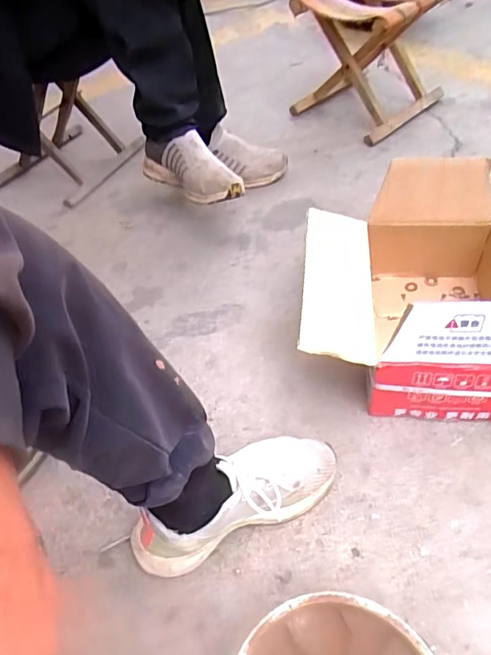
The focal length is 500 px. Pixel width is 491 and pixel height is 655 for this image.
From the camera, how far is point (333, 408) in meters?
0.75

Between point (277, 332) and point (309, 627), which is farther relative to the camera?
point (277, 332)

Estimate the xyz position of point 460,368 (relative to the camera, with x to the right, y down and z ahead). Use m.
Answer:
(0.275, 0.053, 0.643)

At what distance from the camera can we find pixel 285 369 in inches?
31.75

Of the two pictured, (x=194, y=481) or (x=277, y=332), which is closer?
(x=194, y=481)

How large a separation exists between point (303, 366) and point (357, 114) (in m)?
0.86

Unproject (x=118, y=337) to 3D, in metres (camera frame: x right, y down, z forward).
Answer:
(-0.099, 0.008, 0.388)

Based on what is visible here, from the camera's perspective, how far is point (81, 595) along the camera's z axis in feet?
1.93

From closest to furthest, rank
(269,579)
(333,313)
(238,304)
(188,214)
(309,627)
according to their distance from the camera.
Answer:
(309,627) < (269,579) < (333,313) < (238,304) < (188,214)

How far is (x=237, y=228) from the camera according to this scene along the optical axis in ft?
3.48

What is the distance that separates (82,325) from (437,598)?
19.93 inches

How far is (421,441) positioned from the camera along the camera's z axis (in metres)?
0.70

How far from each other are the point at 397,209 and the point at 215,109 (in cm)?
45.3

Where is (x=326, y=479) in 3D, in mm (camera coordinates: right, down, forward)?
(105, 197, 645)

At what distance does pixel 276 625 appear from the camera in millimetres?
523

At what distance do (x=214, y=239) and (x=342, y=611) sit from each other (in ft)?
2.40

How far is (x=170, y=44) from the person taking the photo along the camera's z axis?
0.85 m

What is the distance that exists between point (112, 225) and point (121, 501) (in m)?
0.63

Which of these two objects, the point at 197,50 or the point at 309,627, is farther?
the point at 197,50

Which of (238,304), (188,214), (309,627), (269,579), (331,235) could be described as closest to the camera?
(309,627)

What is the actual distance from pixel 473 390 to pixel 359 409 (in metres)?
0.16

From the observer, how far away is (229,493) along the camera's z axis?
556 mm

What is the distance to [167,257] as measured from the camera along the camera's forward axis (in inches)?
40.04
